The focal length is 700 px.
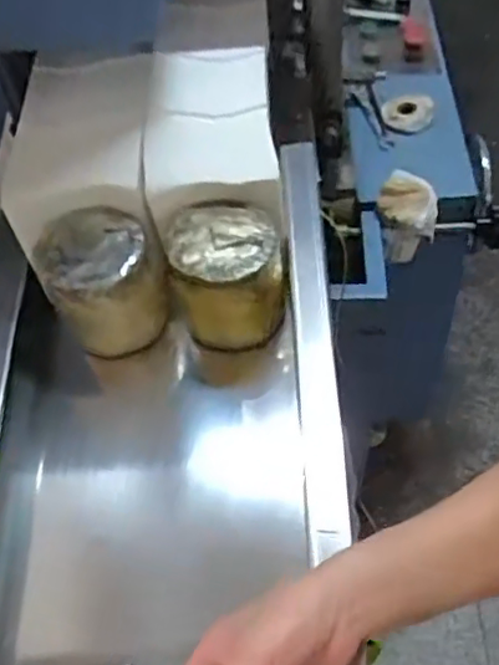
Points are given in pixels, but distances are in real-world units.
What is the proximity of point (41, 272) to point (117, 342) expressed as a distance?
0.287ft

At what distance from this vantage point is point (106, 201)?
0.655 meters

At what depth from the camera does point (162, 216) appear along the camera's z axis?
2.155ft

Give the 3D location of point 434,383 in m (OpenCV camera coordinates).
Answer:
(0.455, 0.128, 1.682)

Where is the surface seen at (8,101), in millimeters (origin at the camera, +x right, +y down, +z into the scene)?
(-270, -255, 870)

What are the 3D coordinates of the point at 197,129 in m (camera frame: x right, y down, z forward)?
(-0.046, -0.184, 0.694)

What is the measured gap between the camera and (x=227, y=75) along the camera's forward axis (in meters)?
0.726

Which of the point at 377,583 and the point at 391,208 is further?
the point at 391,208

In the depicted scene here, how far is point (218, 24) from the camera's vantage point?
86.9 cm

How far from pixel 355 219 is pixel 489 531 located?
2.190 feet

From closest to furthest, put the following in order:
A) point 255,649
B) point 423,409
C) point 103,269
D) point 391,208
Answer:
point 255,649 → point 103,269 → point 391,208 → point 423,409

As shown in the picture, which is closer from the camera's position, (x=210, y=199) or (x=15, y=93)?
(x=210, y=199)

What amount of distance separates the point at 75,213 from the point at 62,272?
55 mm

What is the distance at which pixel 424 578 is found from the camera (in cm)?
40.1

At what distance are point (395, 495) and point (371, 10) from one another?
3.294 ft

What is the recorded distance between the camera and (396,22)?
1244 millimetres

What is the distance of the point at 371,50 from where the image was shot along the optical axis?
117.9 cm

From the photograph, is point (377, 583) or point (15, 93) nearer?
point (377, 583)

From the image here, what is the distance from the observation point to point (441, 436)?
163.8cm

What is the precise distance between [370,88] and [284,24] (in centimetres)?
28.9

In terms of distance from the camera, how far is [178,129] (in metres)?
0.692

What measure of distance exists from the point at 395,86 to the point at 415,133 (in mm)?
91

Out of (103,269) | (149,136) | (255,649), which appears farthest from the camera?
(149,136)
